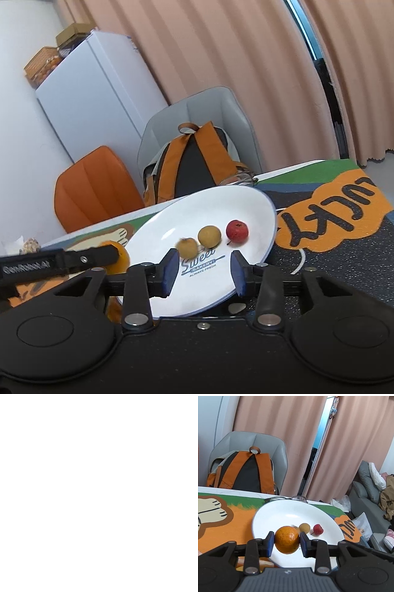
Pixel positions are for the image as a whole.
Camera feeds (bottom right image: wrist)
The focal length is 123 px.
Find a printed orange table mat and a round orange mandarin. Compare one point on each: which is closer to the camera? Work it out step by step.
Printed orange table mat: at (239, 520), depth ≈ 27.3 cm
Round orange mandarin: at (287, 539), depth ≈ 13.1 cm
Compare the depths: 13.1 < 27.3
Answer: round orange mandarin
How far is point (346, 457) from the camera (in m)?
1.464
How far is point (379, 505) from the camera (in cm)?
148.5
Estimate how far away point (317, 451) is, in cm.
141.6
